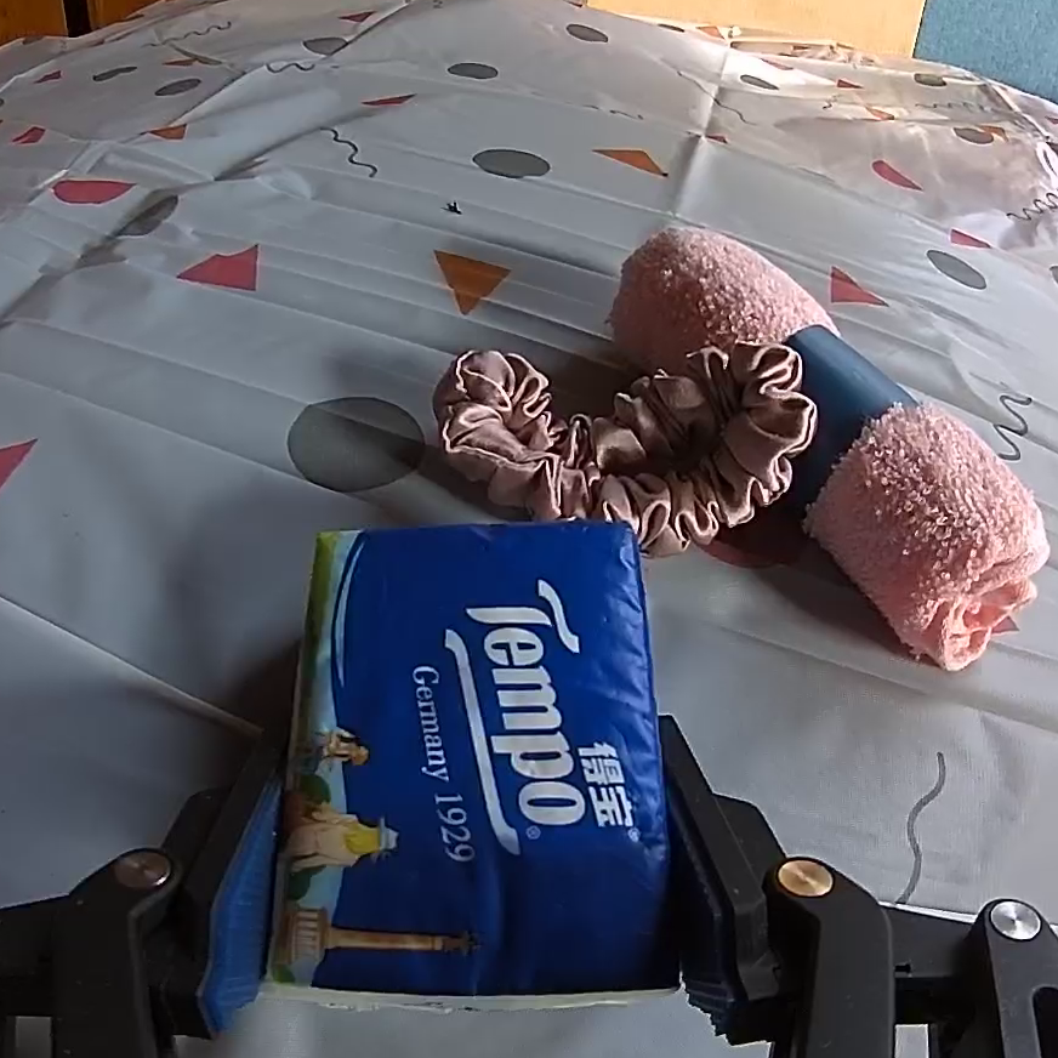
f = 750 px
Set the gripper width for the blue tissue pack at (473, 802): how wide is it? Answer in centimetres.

5.0

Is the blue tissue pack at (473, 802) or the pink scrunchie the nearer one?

blue tissue pack

